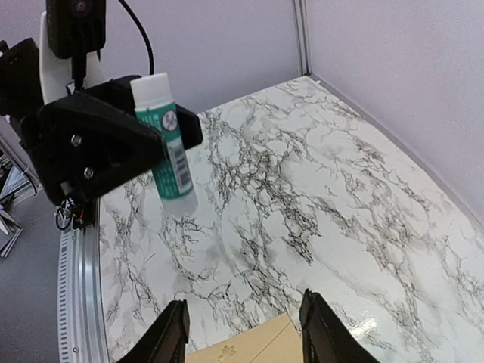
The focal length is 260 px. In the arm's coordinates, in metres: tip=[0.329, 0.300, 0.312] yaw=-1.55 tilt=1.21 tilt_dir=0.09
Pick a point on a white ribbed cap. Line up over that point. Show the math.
White ribbed cap: at (152, 92)
Going straight down, the gripper lands at: (277, 357)
Gap right in the image ≈ -0.025 m
Gap up in the image ≈ 0.074 m
Image right, in the arm's axes = (cos(yaw), sin(yaw)) = (cos(-1.55), sin(-1.55)) = (0.021, -1.000)
Image up, in the arm's axes = (-sin(yaw), cos(yaw)) = (1.000, 0.021)
Move = gap right × image right + gap up × image up = -0.025 × (0.021, -1.000) + 0.074 × (1.000, 0.021) = (0.073, 0.027) m
Target = tip + move = (0.329, 0.300) + (0.073, 0.027) = (0.402, 0.327) m
Length of the move = √(0.073² + 0.027²) = 0.078 m
Lined up already (within 0.02 m)? 0.078 ≥ 0.02, so no
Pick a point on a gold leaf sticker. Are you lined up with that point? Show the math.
Gold leaf sticker: at (229, 353)
Going straight down, the gripper lands at: (277, 357)
Gap right in the image ≈ -0.070 m
Gap up in the image ≈ 0.010 m
Image right, in the arm's axes = (cos(yaw), sin(yaw)) = (cos(-1.55), sin(-1.55)) = (0.021, -1.000)
Image up, in the arm's axes = (-sin(yaw), cos(yaw)) = (1.000, 0.021)
Move = gap right × image right + gap up × image up = -0.070 × (0.021, -1.000) + 0.010 × (1.000, 0.021) = (0.009, 0.070) m
Target = tip + move = (0.329, 0.300) + (0.009, 0.070) = (0.338, 0.370) m
Length of the move = √(0.009² + 0.070²) = 0.071 m
Lined up (within 0.02 m)? 0.071 ≥ 0.02, so no
